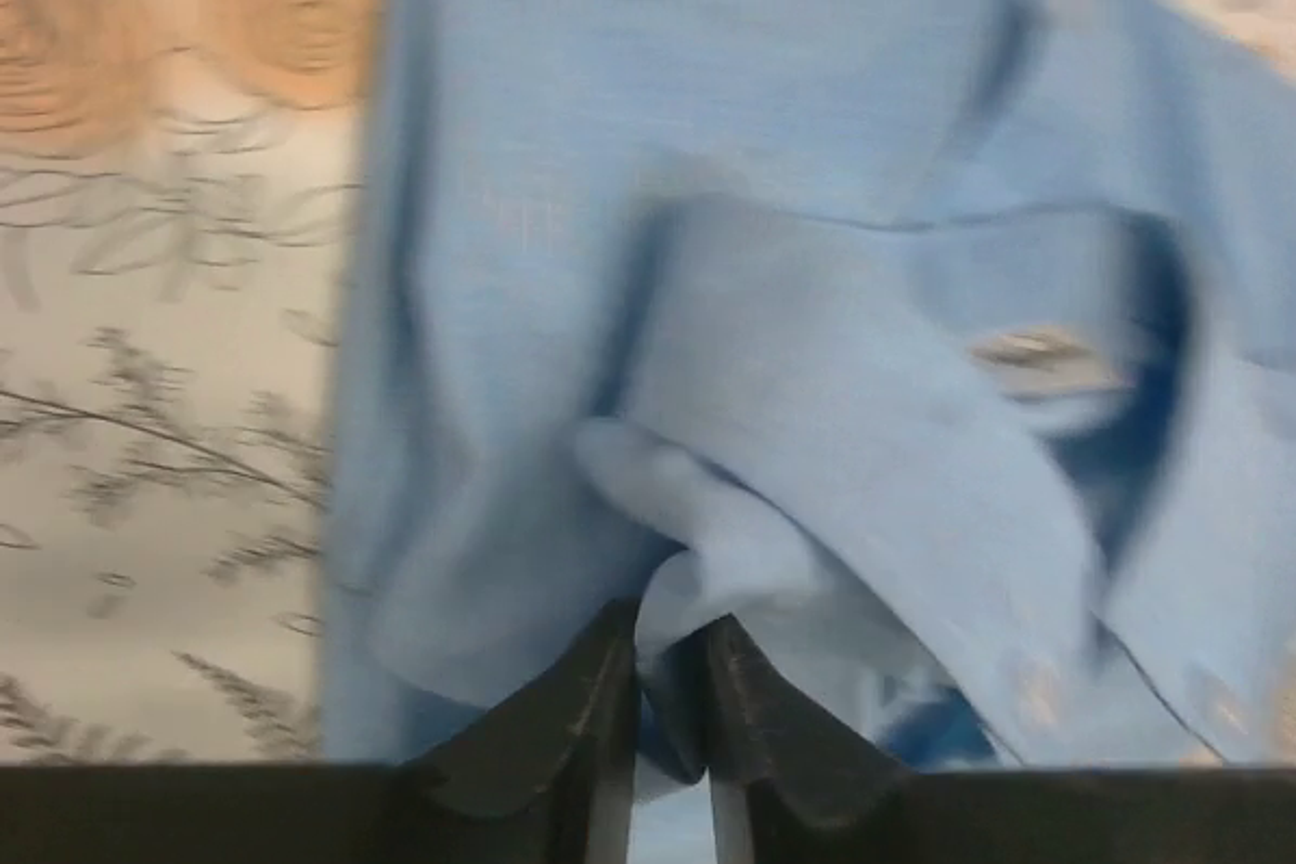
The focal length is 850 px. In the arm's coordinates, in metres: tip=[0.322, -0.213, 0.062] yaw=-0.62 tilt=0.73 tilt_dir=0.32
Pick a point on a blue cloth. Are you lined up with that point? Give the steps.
Blue cloth: pixel (696, 245)
Where the gripper would land if lowered straight down: (624, 589)
Offset right in the image ~ 0.024 m
Offset up in the image ~ 0.064 m
Image right, in the arm's axes = (cos(yaw), sin(yaw)) = (cos(-0.62), sin(-0.62)) = (0.814, -0.581)
Image up, in the arm's axes = (-sin(yaw), cos(yaw)) = (0.581, 0.814)
Move = offset right * image right + offset up * image up = 0.024 * (0.814, -0.581) + 0.064 * (0.581, 0.814) = (0.057, 0.038) m
New position = tip + move = (0.322, -0.213) + (0.057, 0.038) = (0.379, -0.175) m
Distance to move = sqrt(0.057**2 + 0.038**2) = 0.069 m
Lined up (within 0.02 m)? 0.069 >= 0.02, so no
